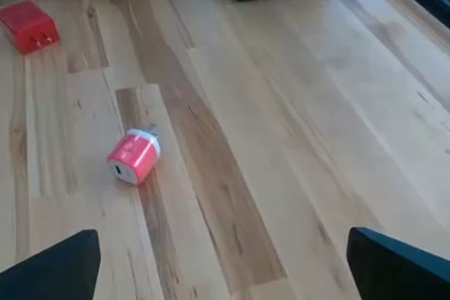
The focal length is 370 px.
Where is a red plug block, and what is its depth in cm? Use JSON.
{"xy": [26, 23], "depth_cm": 40.0}
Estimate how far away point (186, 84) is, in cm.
38.5
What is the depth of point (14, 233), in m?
0.284
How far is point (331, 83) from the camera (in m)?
0.386
